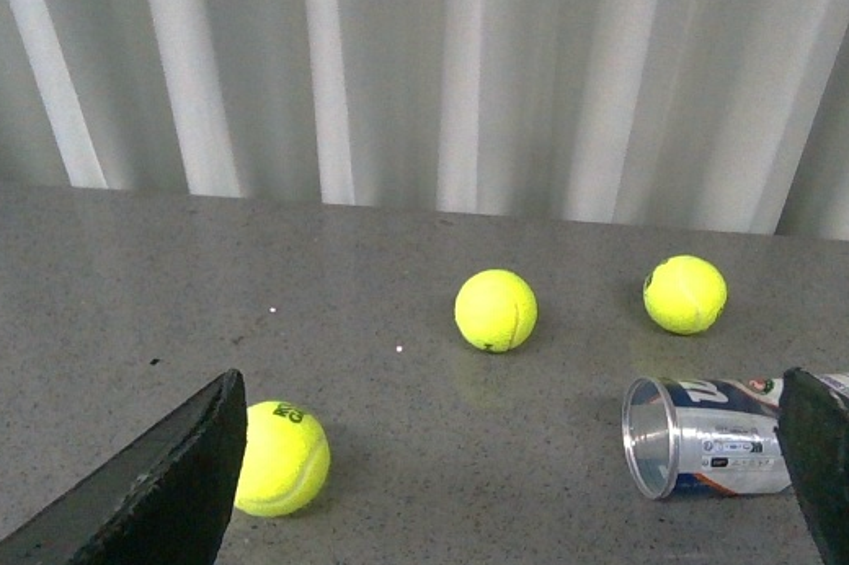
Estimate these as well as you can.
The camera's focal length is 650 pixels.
how far should the hand go to the side and up or down to be in front of the can at <699, 435>
Report lengths in cm. Answer in a sentence. Answer: The lateral and vertical move bringing the gripper in line with the can at <699, 435> is 14.4 centimeters to the right and 21.7 centimeters down.
What is the projected distance from the fingertips to the ball at <497, 307> along the approach direction (cm)? Answer in a sentence. Answer: Only counting the approach direction, the ball at <497, 307> is forward of the fingertip plane by 34.4 centimeters.
How far in front of the end effector tip, along its axis, is the can at <699, 435> (cm)? Answer in a sentence. Answer: The along-axis distance from the fingertips to the can at <699, 435> works out to 20.9 centimeters.
